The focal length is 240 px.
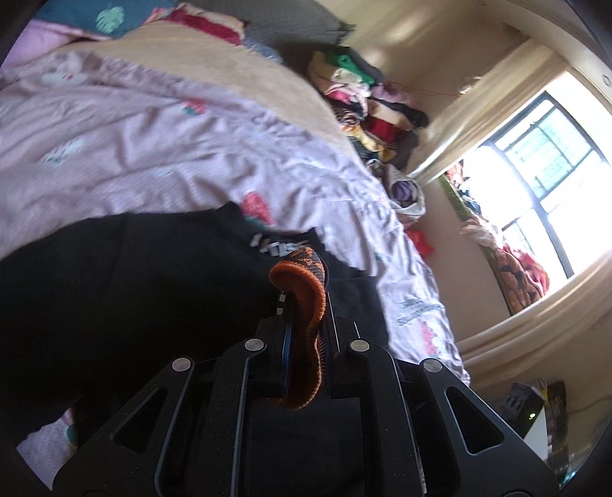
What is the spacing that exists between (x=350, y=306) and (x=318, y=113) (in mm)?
912

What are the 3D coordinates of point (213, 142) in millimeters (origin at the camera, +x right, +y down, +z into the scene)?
(-152, -169, 344)

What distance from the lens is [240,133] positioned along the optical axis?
0.408m

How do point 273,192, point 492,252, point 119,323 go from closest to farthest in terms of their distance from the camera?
point 119,323 → point 273,192 → point 492,252

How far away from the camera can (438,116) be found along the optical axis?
5.130ft

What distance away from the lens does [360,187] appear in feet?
2.151

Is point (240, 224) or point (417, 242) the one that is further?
point (417, 242)

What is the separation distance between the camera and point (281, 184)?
0.405 m

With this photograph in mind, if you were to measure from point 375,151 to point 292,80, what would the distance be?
86.7 cm

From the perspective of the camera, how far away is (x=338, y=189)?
21.59 inches

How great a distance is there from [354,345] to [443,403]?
0.038 meters

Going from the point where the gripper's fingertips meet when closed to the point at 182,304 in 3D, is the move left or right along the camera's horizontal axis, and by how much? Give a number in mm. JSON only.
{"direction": "left", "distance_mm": 103}

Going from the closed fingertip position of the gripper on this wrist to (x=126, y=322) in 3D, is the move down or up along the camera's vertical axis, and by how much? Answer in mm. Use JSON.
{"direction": "down", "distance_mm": 24}

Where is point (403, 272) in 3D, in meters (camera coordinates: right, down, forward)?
(0.237, 0.070, 0.535)

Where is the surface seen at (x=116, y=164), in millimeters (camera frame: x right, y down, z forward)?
(-222, -93, 200)

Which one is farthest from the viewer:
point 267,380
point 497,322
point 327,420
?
point 497,322

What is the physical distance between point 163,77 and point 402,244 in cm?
70.9

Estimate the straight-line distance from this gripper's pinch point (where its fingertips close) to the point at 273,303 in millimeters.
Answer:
117

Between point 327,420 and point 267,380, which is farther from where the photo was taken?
point 327,420

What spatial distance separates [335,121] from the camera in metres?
1.046

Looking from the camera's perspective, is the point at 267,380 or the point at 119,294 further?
the point at 119,294

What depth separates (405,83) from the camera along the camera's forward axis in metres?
2.000

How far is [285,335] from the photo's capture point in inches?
3.35

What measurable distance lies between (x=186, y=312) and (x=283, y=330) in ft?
0.413

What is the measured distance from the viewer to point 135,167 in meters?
0.218

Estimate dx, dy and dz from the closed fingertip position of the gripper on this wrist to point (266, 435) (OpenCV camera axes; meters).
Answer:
(-0.034, 0.134, 0.024)

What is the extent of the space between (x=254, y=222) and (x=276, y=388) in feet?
0.862
